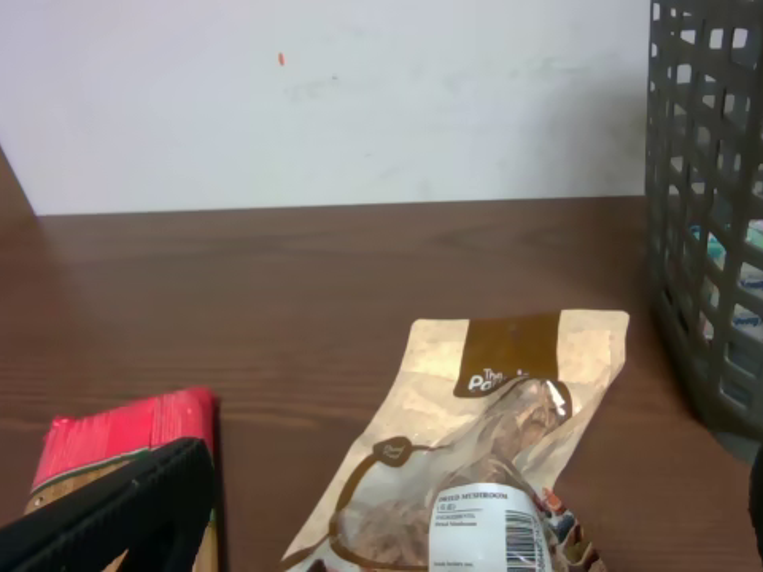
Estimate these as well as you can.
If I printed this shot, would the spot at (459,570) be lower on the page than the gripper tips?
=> yes
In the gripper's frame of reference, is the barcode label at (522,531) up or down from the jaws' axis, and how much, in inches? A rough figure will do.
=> down: 4 inches
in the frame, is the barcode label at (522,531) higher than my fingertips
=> no
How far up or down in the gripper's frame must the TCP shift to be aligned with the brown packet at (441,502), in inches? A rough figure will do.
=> down: 4 inches
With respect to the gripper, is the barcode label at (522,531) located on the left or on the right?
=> right
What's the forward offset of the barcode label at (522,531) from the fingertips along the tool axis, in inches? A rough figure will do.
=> 3 inches
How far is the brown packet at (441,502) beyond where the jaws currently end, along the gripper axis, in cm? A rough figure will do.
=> 9 centimeters
